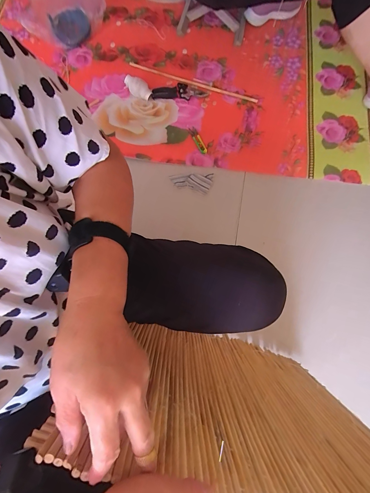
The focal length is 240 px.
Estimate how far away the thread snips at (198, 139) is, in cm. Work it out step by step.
Edges: (191, 128), (205, 154)
True size ≈ 10.5 cm
Size in the image = √((205 - 191)² + (154 - 128)²) = 30 px
Depth = focal length · true size / size in the image = 240 · 10.5 / 30 = 84.0 cm
